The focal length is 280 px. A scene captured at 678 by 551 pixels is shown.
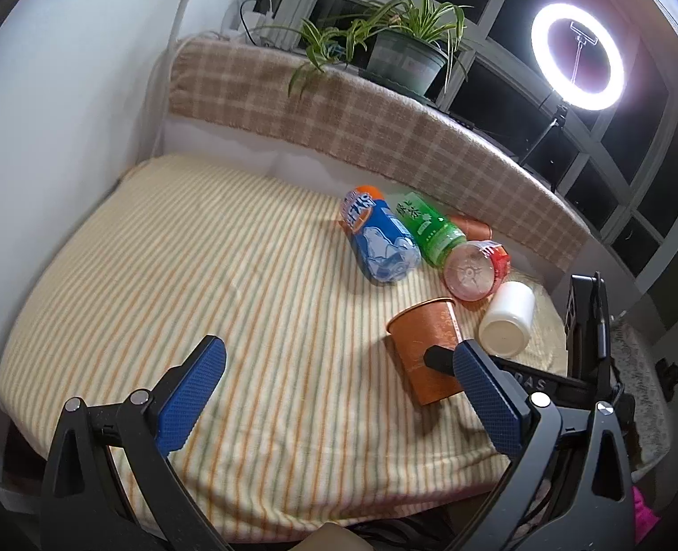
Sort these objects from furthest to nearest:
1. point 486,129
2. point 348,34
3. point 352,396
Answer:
point 486,129, point 348,34, point 352,396

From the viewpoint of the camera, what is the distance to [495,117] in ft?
3.21

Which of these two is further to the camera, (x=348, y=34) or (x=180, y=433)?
(x=348, y=34)

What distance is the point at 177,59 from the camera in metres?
0.28

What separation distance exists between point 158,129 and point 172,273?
1.057 feet

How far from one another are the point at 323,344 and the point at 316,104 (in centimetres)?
33.7

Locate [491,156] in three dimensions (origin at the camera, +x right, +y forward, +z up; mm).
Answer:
(265, 385, 203)

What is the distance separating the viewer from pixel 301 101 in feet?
1.14

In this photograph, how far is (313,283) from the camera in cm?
29.3

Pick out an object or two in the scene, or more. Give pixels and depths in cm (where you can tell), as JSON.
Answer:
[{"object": "cup", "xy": [425, 342], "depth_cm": 22.4}, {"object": "white jar", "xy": [509, 319], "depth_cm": 28.1}, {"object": "red-labelled bottle", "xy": [478, 270], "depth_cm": 33.8}, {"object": "potted plant", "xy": [402, 56], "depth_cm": 36.1}, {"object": "green bottle", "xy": [429, 230], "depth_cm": 39.4}, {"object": "ring light", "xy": [578, 56]}]

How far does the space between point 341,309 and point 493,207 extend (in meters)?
0.38

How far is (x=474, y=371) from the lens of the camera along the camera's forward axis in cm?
8.9

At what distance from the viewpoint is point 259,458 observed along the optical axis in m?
0.16

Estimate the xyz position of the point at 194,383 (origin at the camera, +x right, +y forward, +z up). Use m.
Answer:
(-0.050, 0.080, -0.038)

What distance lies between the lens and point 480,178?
415 mm

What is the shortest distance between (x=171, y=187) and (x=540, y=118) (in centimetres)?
154.2

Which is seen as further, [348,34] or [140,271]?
[348,34]

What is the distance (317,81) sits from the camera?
0.33 meters
